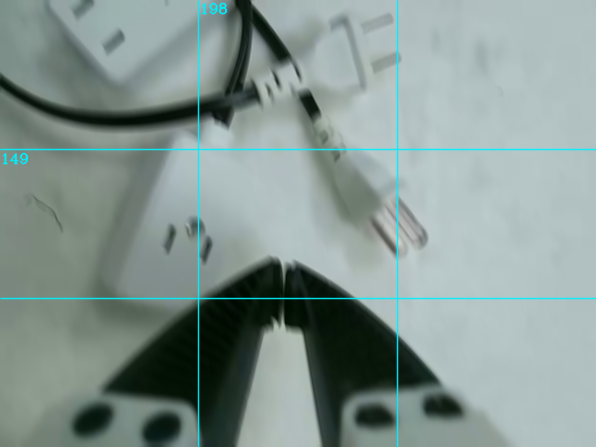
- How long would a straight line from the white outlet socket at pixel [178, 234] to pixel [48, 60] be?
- 2.9 inches
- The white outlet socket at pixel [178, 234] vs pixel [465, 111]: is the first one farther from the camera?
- no
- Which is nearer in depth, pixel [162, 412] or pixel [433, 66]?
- pixel [162, 412]
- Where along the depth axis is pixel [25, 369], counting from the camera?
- 5.3 inches
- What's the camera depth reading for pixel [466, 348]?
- 6.0 inches
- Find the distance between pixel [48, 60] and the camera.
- 5.2 inches
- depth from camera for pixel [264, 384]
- 5.7 inches
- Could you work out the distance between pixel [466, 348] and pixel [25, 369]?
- 5.9 inches
